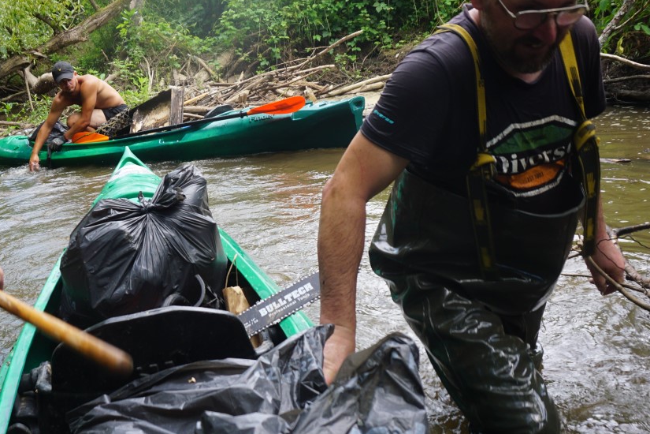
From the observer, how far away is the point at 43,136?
888cm

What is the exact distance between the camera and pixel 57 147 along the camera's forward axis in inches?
354

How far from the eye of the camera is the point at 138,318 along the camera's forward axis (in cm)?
178

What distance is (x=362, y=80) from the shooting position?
11821 millimetres

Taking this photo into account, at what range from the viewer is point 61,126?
9766mm

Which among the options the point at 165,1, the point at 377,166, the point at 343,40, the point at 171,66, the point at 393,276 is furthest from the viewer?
the point at 165,1

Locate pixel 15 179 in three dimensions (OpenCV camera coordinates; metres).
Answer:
(-4.90, -0.60, 8.98)

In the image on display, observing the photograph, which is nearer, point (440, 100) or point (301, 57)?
point (440, 100)

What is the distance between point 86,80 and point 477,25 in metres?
8.74

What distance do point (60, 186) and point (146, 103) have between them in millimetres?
2614

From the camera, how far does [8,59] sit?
1510 cm

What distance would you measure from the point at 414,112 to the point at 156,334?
1013 mm

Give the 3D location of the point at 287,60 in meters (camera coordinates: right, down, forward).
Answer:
(-0.92, -3.58, 13.97)

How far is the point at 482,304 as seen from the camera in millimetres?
2112

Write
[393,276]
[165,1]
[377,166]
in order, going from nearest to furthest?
[377,166] < [393,276] < [165,1]

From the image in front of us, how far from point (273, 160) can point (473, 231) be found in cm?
662

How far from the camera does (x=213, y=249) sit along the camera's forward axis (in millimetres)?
2938

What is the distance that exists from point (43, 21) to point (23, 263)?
1340 cm

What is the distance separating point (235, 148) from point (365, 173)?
703cm

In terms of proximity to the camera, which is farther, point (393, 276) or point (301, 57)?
point (301, 57)

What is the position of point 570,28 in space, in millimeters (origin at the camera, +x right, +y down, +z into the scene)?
(688, -541, 1879)

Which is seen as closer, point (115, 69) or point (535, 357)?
point (535, 357)

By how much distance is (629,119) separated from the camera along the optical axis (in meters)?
8.16
